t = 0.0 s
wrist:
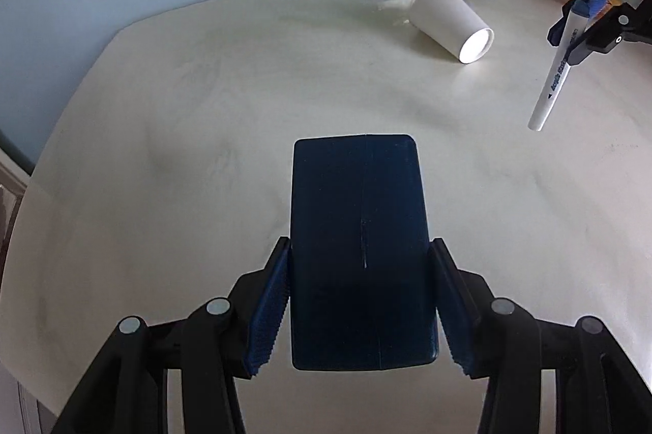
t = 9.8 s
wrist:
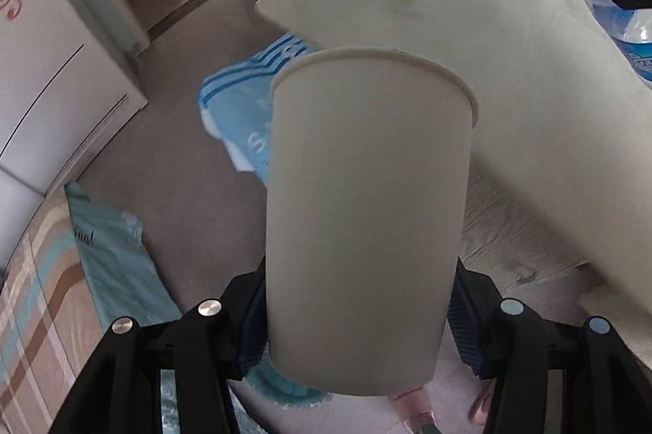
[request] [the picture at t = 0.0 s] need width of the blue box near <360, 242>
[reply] 5.1 centimeters
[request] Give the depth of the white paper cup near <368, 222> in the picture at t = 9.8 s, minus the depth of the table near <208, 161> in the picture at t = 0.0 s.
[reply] -19.7 centimeters
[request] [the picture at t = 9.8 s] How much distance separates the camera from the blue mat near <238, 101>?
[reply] 66.7 centimeters
